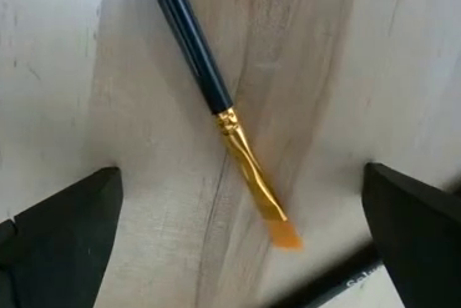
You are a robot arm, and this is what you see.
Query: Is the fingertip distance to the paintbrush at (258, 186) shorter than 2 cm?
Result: Yes
